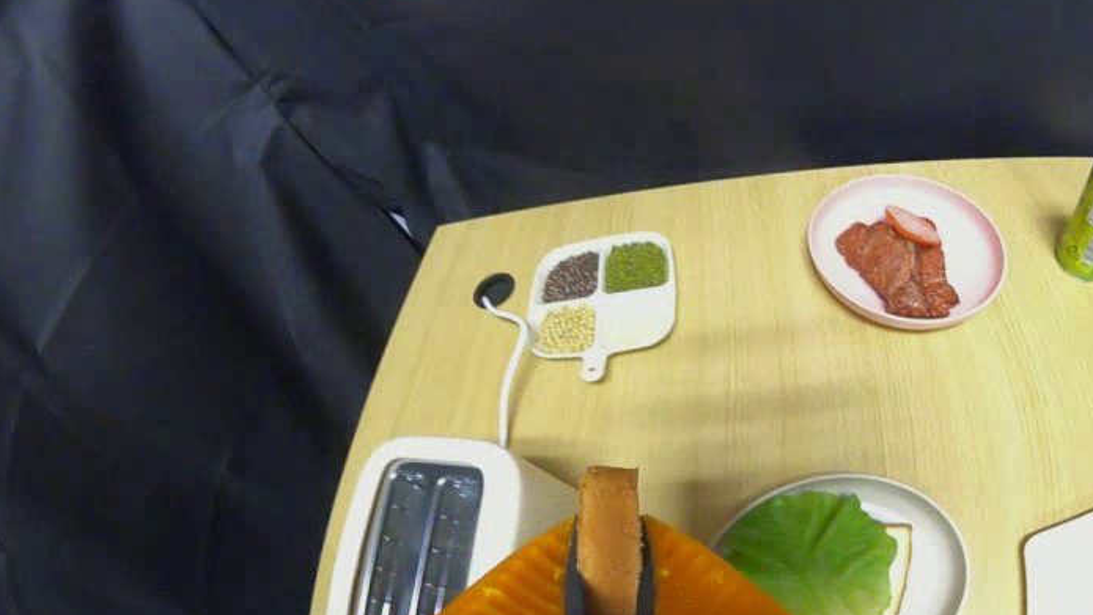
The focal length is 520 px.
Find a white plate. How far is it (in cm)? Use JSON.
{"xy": [939, 570], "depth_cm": 26.4}
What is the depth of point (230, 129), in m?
0.66
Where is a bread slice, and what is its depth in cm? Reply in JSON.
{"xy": [612, 552], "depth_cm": 10.9}
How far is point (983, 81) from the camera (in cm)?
46.2
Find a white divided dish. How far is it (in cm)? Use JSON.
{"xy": [606, 299], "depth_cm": 53.6}
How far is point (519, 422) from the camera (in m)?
0.49
